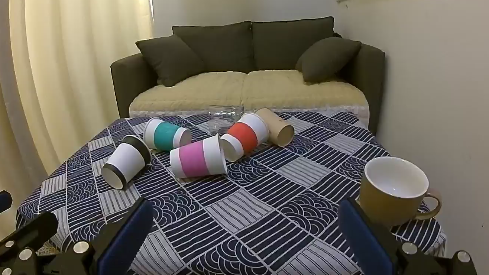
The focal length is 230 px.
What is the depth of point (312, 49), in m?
1.137
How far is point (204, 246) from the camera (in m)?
0.267
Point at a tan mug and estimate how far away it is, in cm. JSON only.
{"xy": [399, 205], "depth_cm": 22.3}
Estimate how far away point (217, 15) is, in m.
1.473
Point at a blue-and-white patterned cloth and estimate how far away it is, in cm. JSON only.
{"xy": [253, 237], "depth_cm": 27.5}
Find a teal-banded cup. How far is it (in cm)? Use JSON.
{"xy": [164, 136], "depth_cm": 47.0}
